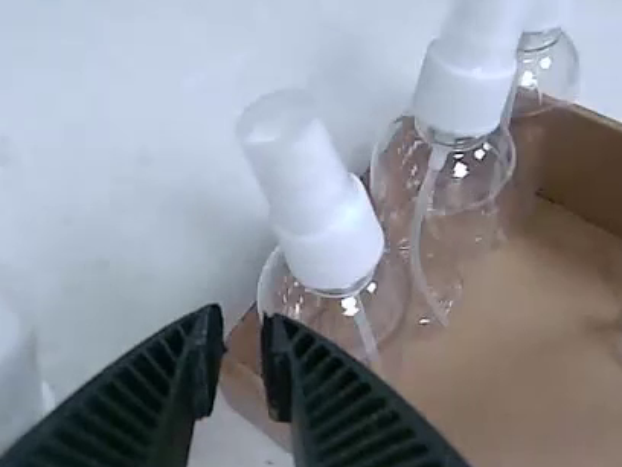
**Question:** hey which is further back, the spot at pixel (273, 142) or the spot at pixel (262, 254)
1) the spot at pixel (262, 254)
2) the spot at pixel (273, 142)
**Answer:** 1)

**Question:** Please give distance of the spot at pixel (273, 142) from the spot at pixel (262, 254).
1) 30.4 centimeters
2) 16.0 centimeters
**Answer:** 2)

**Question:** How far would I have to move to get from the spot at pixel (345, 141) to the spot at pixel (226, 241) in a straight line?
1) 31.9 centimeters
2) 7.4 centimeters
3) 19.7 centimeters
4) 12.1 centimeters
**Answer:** 2)

